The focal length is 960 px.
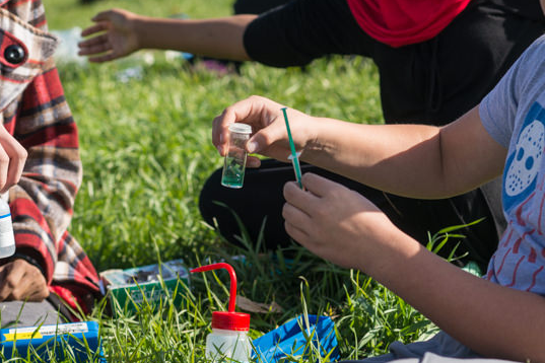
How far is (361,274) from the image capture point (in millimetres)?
2950

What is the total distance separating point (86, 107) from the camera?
534 cm

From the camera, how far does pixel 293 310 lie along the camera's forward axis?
296cm

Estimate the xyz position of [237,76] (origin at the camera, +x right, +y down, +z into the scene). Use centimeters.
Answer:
(-21, -64, 583)

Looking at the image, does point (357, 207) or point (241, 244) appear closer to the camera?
point (357, 207)

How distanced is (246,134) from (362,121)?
222cm

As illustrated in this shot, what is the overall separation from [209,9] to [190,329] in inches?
271

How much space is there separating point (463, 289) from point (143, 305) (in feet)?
4.51

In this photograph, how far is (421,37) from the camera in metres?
3.07

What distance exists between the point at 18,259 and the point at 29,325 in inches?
10.1

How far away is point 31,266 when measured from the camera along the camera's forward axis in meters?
2.88

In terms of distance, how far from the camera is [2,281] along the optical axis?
9.23 ft

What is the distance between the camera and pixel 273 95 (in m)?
5.16

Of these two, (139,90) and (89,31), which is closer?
(89,31)

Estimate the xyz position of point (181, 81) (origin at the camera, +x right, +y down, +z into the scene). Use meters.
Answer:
(-0.56, -0.61, 5.84)

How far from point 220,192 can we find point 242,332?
95 cm

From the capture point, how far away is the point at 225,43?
3.63 metres

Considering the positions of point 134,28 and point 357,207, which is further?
point 134,28

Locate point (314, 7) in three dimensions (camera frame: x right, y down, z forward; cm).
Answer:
(15, -62, 343)

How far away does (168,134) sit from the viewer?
458 cm

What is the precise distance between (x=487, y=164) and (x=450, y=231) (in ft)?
2.31

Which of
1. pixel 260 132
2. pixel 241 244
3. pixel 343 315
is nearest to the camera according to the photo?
pixel 260 132

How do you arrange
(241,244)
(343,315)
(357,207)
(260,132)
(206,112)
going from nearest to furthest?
(357,207)
(260,132)
(343,315)
(241,244)
(206,112)
